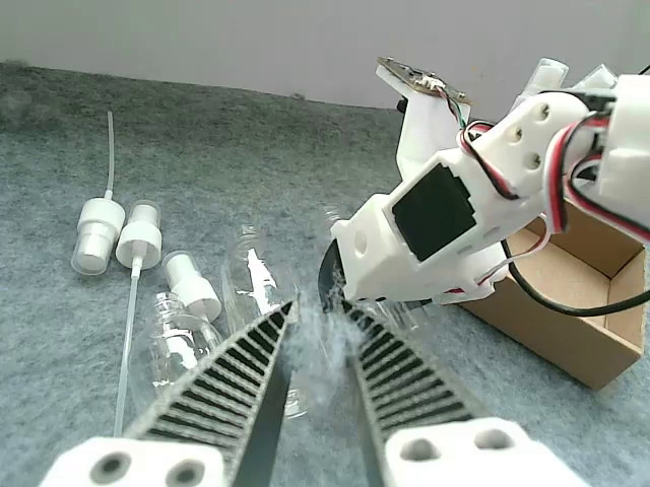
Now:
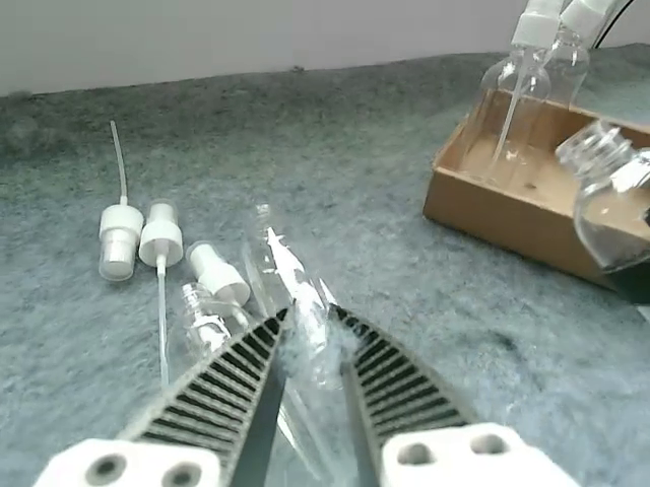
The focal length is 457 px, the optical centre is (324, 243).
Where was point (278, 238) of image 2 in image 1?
[259, 262]
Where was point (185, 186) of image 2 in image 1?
[172, 190]
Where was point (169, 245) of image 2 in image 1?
[147, 248]
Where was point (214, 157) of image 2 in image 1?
[205, 167]
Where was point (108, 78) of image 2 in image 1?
[110, 66]
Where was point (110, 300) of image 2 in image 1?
[76, 293]
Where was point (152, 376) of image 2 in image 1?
[108, 381]
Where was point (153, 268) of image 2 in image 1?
[128, 269]
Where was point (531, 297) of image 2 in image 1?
[483, 361]
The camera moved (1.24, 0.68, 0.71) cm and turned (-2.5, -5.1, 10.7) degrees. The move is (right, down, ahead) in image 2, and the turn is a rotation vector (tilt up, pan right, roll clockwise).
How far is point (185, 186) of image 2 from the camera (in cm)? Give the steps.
Same point in image 1: (172, 190)
Lens distortion: small
Without the rotation = (172, 190) rotated by (2.5, 5.1, -10.7) degrees = (206, 196)
Shift in x = 206 - 185 = 21 px
Pixels from centre = 206 - 324 = -118 px
Depth = (focal length * move right - pixels from centre * move ahead) / shift = (457 * 1.24 - (-118) * 0.71) / 21 = (566.68 - (-83.78)) / 21 = 650.46 / 21 = 31.0 cm
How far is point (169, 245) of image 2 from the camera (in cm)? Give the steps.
Same point in image 1: (147, 248)
Lens distortion: small
Without the rotation = (147, 248) rotated by (2.5, 5.1, -10.7) degrees = (194, 256)
Shift in x = 194 - 169 = 25 px
Pixels from centre = 194 - 324 = -130 px
Depth = (focal length * move right - pixels from centre * move ahead) / shift = (457 * 1.24 - (-130) * 0.71) / 25 = (566.68 - (-92.3)) / 25 = 658.98 / 25 = 26.4 cm
